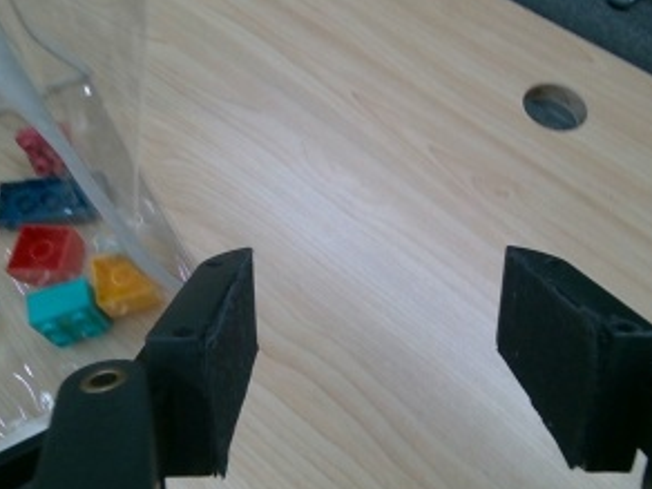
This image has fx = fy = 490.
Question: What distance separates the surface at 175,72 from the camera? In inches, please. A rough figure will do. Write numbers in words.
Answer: Fifteen inches

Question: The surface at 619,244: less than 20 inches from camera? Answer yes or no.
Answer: Yes

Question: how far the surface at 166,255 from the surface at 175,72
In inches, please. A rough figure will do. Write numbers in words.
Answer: Six inches

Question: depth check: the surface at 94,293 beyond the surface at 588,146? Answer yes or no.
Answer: No

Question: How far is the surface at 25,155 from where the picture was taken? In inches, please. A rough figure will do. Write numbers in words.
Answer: Fourteen inches

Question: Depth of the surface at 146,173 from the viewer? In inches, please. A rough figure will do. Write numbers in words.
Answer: Fourteen inches

